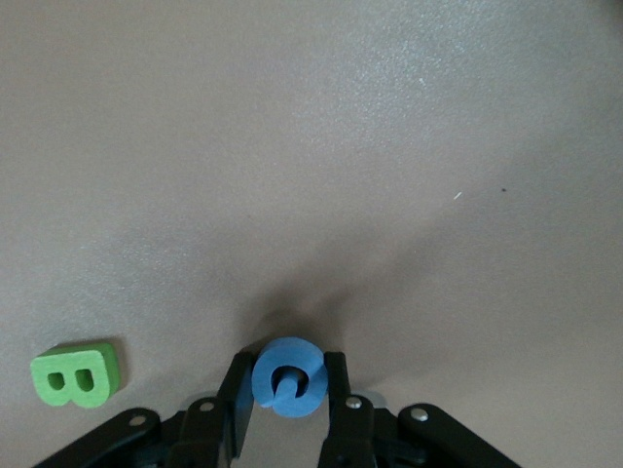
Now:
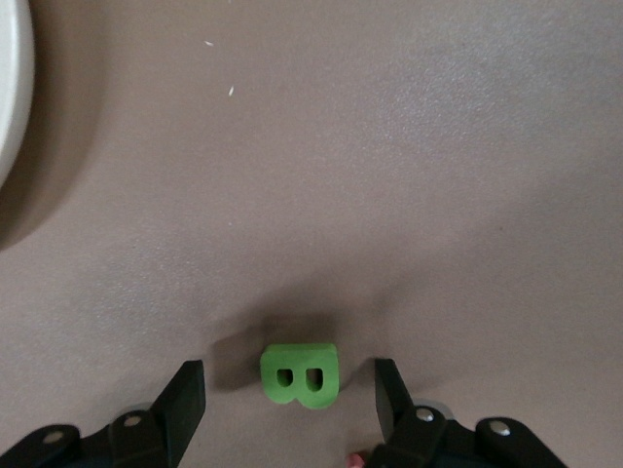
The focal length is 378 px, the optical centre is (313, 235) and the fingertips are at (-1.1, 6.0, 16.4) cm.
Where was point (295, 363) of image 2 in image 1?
[63, 366]
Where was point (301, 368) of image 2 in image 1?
[70, 370]
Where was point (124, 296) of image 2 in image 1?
out of view
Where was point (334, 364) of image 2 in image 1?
[100, 363]
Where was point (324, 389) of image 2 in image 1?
[96, 388]
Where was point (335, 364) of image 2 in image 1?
[101, 363]
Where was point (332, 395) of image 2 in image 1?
[106, 393]
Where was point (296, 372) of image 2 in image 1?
[66, 375]
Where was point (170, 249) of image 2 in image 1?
out of view
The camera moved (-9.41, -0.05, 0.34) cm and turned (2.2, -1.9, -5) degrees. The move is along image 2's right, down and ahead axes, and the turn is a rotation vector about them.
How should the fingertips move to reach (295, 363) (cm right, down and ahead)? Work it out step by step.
Match in image 1: (63, 366)
Lens distortion: small
Corrected for the turn = (63, 366) rotated by (-2.2, 1.9, 5) degrees = (67, 358)
Parallax in x = 67 - 295 = -228 px
Pixels from centre = 67 - 313 = -246 px
Depth = (focal length * move right - pixels from centre * move ahead) / parallax = (378 * (-9.41) - (-246) * 0.34) / (-228) = (-3556.98 - (-83.64)) / (-228) = -3473.34 / (-228) = 15.2 cm
Right of the camera = (x - centre x) * depth / focal length = (295 - 313) * 15.2 / 378 = -0.7 cm
Down from the camera = (y - centre y) * depth / focal length = (363 - 235) * 15.2 / 378 = 5.1 cm
Offset = (right, down, depth) - fingertips = (-0.7, 5.1, 15.2) - (-1.1, 6.0, 16.4) = (0.4, -0.9, -1.2) cm
Between the fingers? yes
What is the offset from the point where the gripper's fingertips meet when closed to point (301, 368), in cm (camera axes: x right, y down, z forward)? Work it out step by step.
Match in image 1: (70, 370)
Lens distortion: small
Corrected for the turn = (70, 370) rotated by (-2.2, 1.9, 5) degrees = (73, 362)
Parallax in x = 73 - 301 = -228 px
Pixels from centre = 73 - 313 = -240 px
Depth = (focal length * move right - pixels from centre * move ahead) / parallax = (378 * (-9.41) - (-240) * 0.34) / (-228) = (-3556.98 - (-81.6)) / (-228) = -3475.38 / (-228) = 15.2 cm
Right of the camera = (x - centre x) * depth / focal length = (301 - 313) * 15.2 / 378 = -0.5 cm
Down from the camera = (y - centre y) * depth / focal length = (368 - 235) * 15.2 / 378 = 5.3 cm
Offset = (right, down, depth) - fingertips = (-0.5, 5.3, 15.2) - (-1.1, 6.0, 16.4) = (0.6, -0.7, -1.2) cm
Between the fingers? yes
